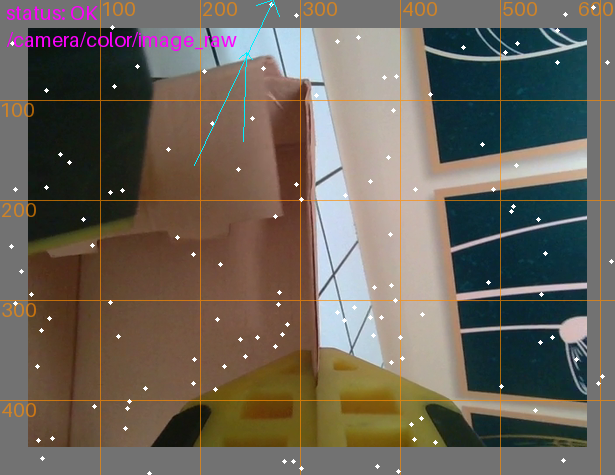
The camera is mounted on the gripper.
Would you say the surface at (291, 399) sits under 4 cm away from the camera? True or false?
False

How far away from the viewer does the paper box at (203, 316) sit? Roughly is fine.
13 cm

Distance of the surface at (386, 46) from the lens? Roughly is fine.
40 cm

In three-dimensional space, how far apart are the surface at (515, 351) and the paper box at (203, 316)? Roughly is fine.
49 cm

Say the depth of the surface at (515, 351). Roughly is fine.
47 cm

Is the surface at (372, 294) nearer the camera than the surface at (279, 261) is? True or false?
False

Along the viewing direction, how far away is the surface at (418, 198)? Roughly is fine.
45 cm

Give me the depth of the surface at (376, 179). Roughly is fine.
46 cm

